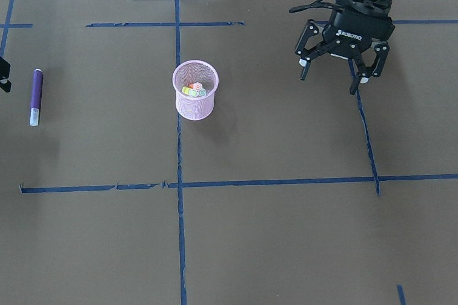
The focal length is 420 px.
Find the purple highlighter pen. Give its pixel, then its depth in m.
(37, 95), 0.888 m
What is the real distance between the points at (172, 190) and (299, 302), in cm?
31.2
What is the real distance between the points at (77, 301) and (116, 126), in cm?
34.6
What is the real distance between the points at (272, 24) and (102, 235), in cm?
61.9
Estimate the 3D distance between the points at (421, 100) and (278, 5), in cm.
40.1
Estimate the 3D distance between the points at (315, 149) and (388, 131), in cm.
16.6
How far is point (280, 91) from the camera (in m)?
0.931
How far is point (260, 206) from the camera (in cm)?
82.0
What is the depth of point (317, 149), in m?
0.881
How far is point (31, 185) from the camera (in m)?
0.817
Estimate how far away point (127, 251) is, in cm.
78.1
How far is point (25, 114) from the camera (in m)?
0.882
